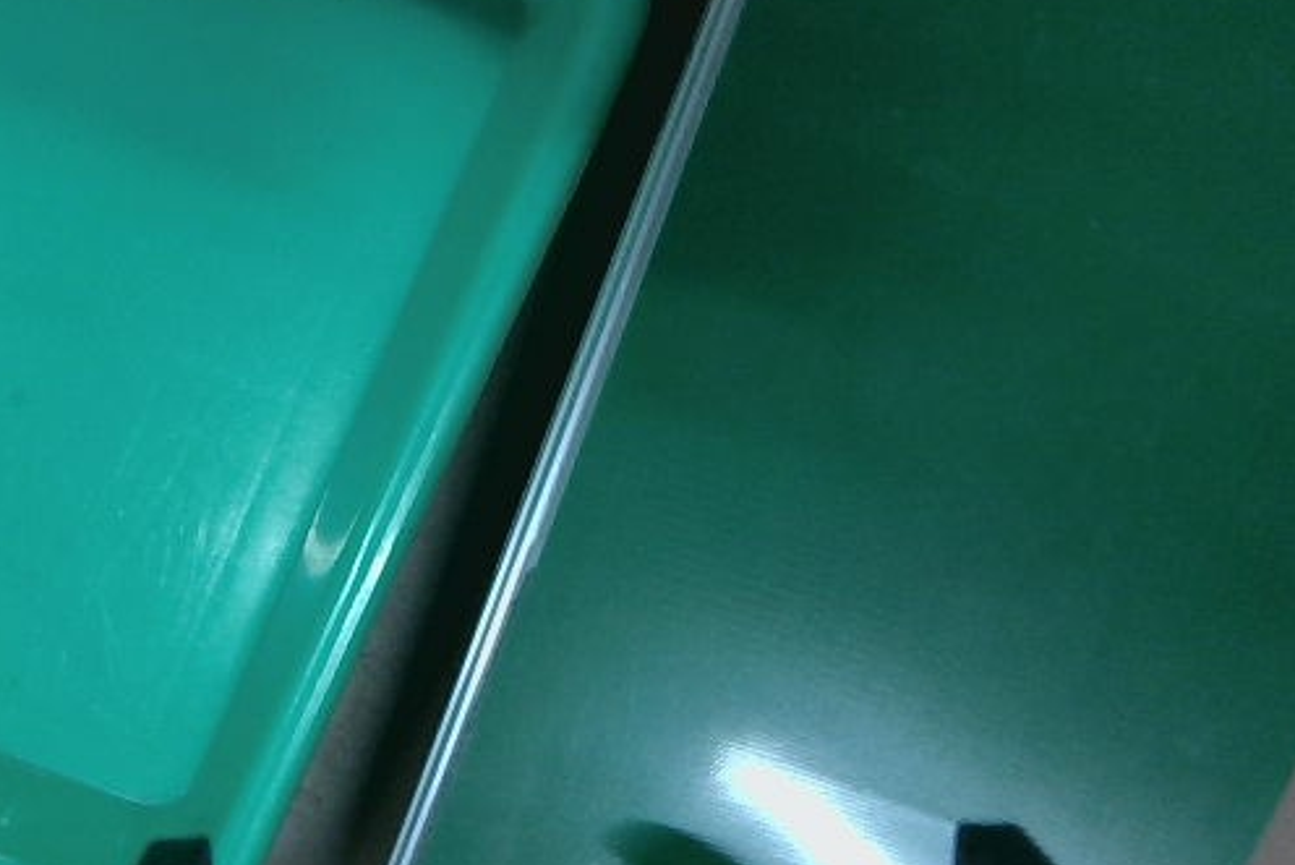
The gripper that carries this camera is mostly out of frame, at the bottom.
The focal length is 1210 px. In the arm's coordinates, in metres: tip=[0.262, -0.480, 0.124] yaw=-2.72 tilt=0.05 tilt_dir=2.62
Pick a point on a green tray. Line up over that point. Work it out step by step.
Green tray: pixel (118, 147)
Going straight down, the gripper lands at: (543, 693)
Gap right in the image ≈ -0.084 m
Gap up in the image ≈ 0.103 m
Image right, in the arm's axes = (cos(yaw), sin(yaw)) = (cos(-2.72), sin(-2.72)) = (-0.912, -0.409)
Image up, in the arm's axes = (-sin(yaw), cos(yaw)) = (0.409, -0.912)
Move = gap right * image right + gap up * image up = -0.084 * (-0.912, -0.409) + 0.103 * (0.409, -0.912) = (0.119, -0.060) m
Target = tip + move = (0.262, -0.480) + (0.119, -0.060) = (0.381, -0.540) m
Length of the move = sqrt(0.119^2 + (-0.060)^2) = 0.133 m
Lined up to begin with (within 0.02 m)? 0.133 >= 0.02, so no
